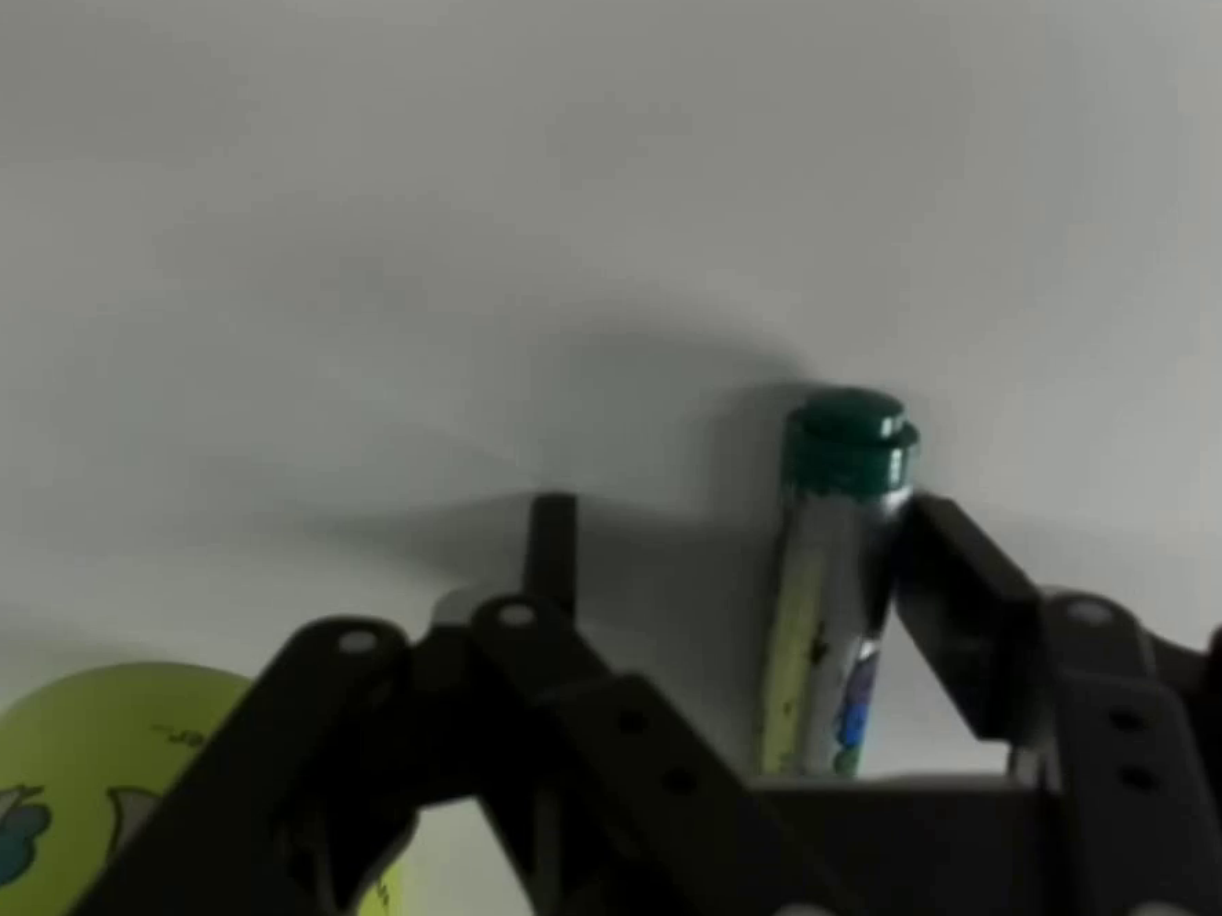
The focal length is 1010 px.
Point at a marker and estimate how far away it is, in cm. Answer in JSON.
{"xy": [851, 449], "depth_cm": 15.2}
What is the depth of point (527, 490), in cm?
16.4
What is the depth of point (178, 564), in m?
0.167
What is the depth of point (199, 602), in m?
0.170
